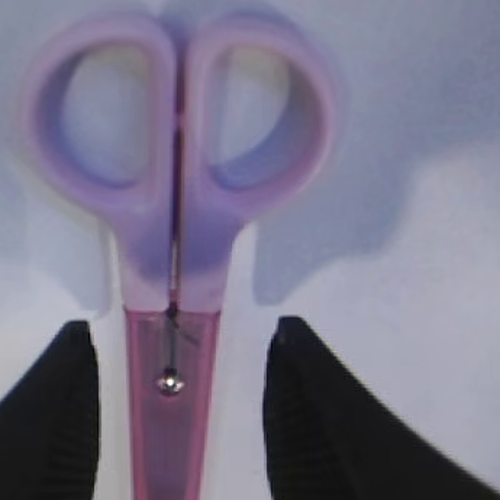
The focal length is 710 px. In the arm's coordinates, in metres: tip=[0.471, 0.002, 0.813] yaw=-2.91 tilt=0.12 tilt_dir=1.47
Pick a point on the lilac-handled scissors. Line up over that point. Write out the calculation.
Lilac-handled scissors: at (180, 218)
Where the gripper would land: (179, 286)
Gap right in the picture ≈ 0.000 m
Gap up in the picture ≈ 0.013 m
Picture right, in the arm's axes = (cos(yaw), sin(yaw)) = (cos(-2.91), sin(-2.91)) = (-0.973, -0.230)
Picture up, in the arm's axes = (-sin(yaw), cos(yaw)) = (0.230, -0.973)
Move = gap right × picture right + gap up × picture up = 0.000 × (-0.973, -0.230) + 0.013 × (0.230, -0.973) = (0.003, -0.013) m
Goal = tip + move = (0.471, 0.002) + (0.003, -0.013) = (0.474, -0.011) m
Distance to move = √(0.003² + (-0.013)²) = 0.013 m
Lined up to begin with (within 0.02 m)? 0.013 < 0.02, so yes
